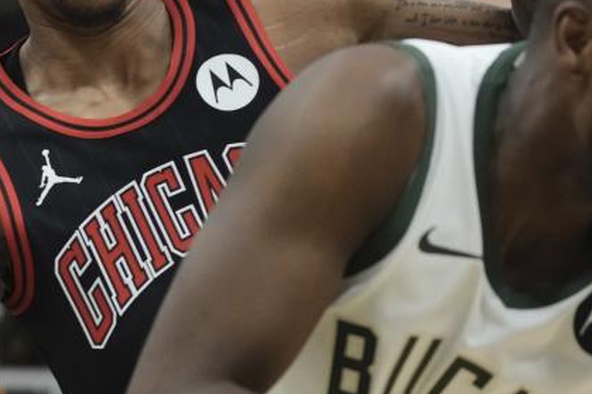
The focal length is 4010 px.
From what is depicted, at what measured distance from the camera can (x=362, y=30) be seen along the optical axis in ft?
28.5

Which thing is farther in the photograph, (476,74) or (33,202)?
(33,202)

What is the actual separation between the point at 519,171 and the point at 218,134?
240 centimetres

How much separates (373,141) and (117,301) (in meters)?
2.27

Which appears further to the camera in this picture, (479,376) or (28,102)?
(28,102)

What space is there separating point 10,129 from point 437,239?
247 cm

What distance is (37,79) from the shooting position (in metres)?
8.38

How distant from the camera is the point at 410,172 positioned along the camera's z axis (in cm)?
576

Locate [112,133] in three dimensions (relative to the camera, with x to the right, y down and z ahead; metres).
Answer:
(-0.37, -0.13, 8.12)

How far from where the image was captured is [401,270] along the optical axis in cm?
579

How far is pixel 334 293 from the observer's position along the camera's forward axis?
555 centimetres

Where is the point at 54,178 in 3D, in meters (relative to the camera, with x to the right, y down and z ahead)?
(-0.48, -0.04, 7.99)

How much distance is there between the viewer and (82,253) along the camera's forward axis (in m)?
7.87

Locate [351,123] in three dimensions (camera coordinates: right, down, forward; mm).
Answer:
(76, -102, 5555)

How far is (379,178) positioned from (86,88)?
9.11 ft

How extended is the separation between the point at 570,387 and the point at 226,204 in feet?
2.63

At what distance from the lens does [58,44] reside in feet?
27.5

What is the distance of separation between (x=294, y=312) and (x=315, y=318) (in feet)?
0.31

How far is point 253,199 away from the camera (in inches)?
214

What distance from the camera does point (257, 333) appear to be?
5320mm

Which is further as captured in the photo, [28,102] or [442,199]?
[28,102]
